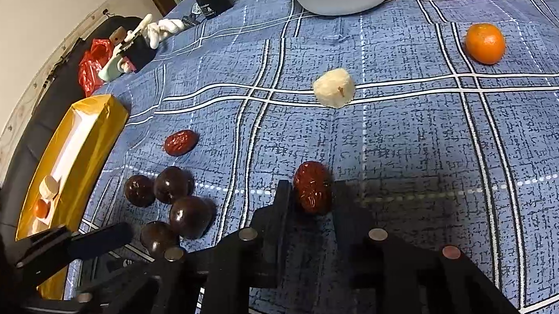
I'm curious how wide the pale peeled fruit is. (in cm) No need to be exact.
3 cm
Which would the camera see as farther away: the pale peeled fruit or the red jujube?
The pale peeled fruit
How far is the small orange from me, looking through this camera, in cm? No need to be exact.
14 cm
